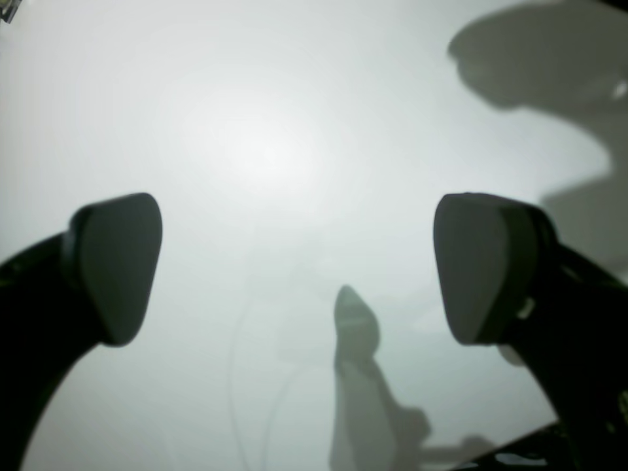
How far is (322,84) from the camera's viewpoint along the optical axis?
0.258 m

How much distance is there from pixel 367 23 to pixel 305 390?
0.253 m

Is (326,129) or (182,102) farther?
(182,102)

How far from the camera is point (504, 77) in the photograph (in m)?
0.191

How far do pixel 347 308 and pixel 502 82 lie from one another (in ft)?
0.516

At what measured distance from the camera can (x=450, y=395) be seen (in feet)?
0.630

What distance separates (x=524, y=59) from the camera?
0.186 m

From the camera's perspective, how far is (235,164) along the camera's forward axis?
0.989ft

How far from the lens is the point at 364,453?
0.707ft

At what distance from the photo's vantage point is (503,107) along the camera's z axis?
0.190 m

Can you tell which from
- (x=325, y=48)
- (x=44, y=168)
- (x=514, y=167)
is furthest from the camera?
(x=44, y=168)

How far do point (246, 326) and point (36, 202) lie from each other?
0.444m

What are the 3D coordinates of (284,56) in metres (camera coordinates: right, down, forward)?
(-0.023, -0.141, 0.280)

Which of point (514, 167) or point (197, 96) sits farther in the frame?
point (197, 96)

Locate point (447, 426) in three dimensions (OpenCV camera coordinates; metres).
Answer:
(0.072, 0.103, 0.191)

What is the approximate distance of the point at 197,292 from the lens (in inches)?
12.45

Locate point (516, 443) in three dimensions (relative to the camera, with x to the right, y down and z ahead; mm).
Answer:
(99, 102, 173)

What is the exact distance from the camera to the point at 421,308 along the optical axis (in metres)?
0.205

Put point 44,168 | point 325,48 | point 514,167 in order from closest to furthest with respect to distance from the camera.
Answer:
point 514,167
point 325,48
point 44,168

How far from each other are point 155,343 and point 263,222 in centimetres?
17.6

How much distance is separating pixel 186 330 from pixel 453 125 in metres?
0.271

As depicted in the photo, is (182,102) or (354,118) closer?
(354,118)

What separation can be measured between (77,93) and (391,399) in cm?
54.4
